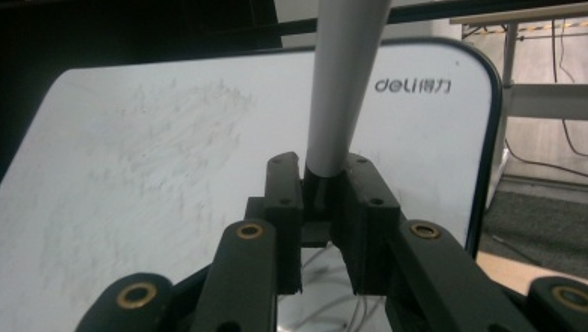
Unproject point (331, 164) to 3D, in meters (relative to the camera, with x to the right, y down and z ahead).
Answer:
(0.010, 0.000, 0.085)

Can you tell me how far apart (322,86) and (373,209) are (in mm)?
30

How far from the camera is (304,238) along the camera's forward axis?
9.7 centimetres

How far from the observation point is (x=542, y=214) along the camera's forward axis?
1.253 metres

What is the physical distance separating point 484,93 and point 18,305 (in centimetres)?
30.1

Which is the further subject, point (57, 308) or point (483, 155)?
point (57, 308)

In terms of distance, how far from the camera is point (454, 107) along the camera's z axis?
0.120 meters

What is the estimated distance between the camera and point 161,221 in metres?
0.177

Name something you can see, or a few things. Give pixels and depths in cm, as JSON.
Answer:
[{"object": "marker", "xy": [346, 72], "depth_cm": 5.9}, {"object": "whiteboard", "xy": [157, 169], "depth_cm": 19.5}]

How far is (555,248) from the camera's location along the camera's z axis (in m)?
1.149

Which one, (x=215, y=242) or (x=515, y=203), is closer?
(x=215, y=242)

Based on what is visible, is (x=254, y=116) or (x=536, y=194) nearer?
(x=254, y=116)

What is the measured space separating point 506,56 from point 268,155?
152.1cm

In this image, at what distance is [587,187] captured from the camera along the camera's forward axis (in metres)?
1.334

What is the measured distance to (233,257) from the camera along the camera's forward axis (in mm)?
63

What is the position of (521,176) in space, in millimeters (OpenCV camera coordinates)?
(1003, 46, 1454)

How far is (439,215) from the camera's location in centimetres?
11.0

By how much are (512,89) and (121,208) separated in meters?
1.573
